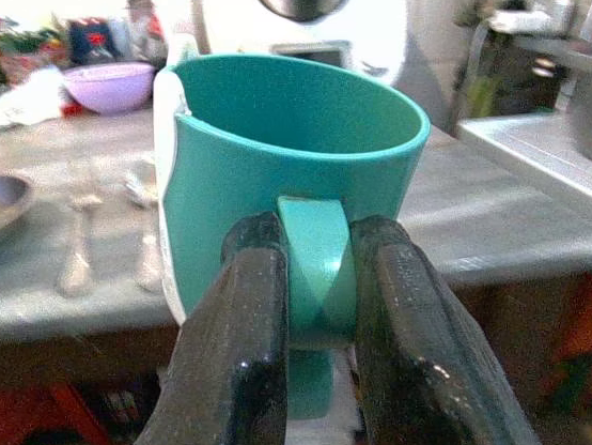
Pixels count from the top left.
Operator: Let me check the distance from the spot at (341, 208) to the spot at (575, 171). (in m) Answer in a sentence.
Robot: Going straight from the spot at (341, 208) to the spot at (575, 171) covers 0.424 m.
Operator: Let me check the distance from the spot at (373, 70) to the spot at (264, 214). (in m) Answer in a sentence.
Robot: Going straight from the spot at (373, 70) to the spot at (264, 214) covers 0.579 m.
Operator: Let me check the distance from the spot at (496, 100) to the spot at (590, 185). (in m) Answer in a sentence.
Robot: Going straight from the spot at (496, 100) to the spot at (590, 185) covers 0.469 m.
Operator: How much distance separates the camera from the spot at (373, 70) (m)? Answer in a sentence.
Robot: The photo places the spot at (373, 70) at a depth of 0.620 m.
Operator: Which of these two is further from the camera: the spot at (389, 439), the spot at (575, 171)? Answer in a sentence.
Robot: Between the spot at (389, 439) and the spot at (575, 171), the greater distance from the camera belongs to the spot at (575, 171).
Operator: What distance separates the spot at (496, 100) from the camera (m)? Answer in a sentence.
Robot: The spot at (496, 100) appears at a camera distance of 0.813 m.
